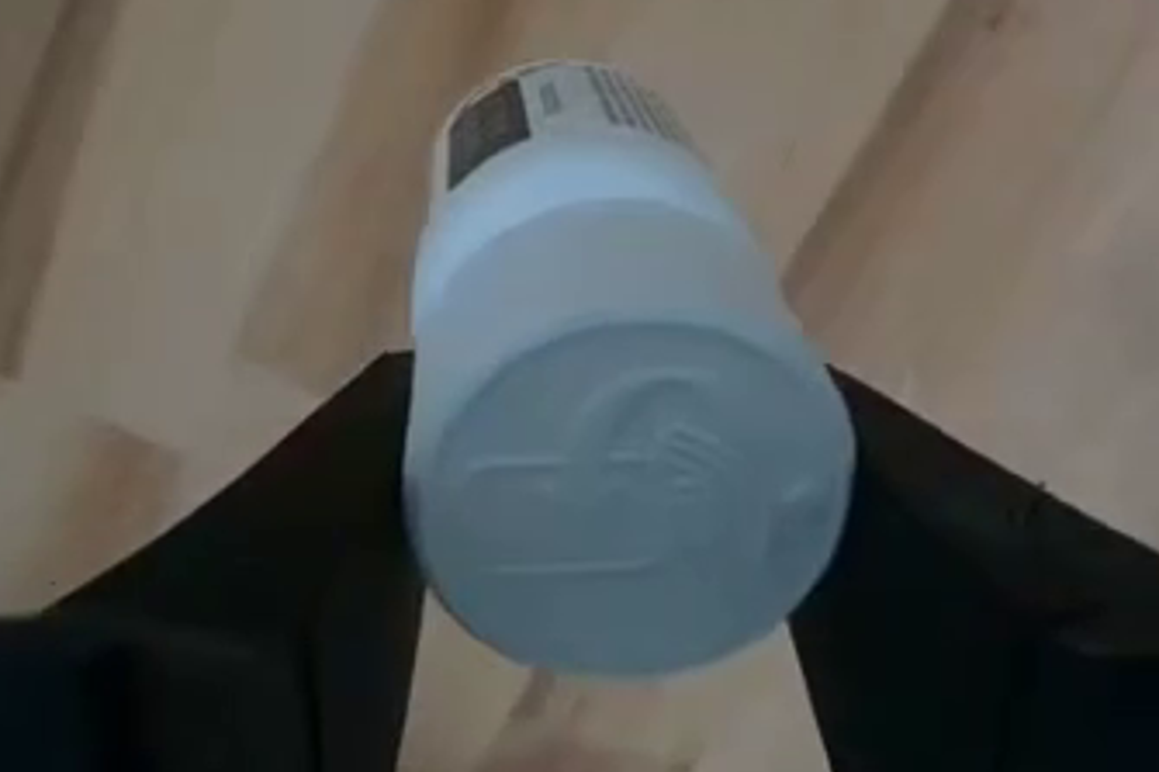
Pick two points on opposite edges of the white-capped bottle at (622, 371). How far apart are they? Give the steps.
Real span ≈ 3.1 cm
Endpoints: (415, 360), (833, 383)
Span in the image = sqrt((833 - 415)^2 + (383 - 360)^2) = 419 px
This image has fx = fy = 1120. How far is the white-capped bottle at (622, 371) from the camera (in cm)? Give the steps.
Distance from the camera = focal length * real span / span in the image = 1120 * 3.1 / 419 = 8.3 cm
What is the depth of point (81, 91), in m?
0.214
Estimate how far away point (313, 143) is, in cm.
21.6
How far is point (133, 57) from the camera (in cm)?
21.2
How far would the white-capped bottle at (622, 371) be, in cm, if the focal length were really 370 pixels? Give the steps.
Distance from the camera = focal length * real span / span in the image = 370 * 3.1 / 419 = 2.7 cm
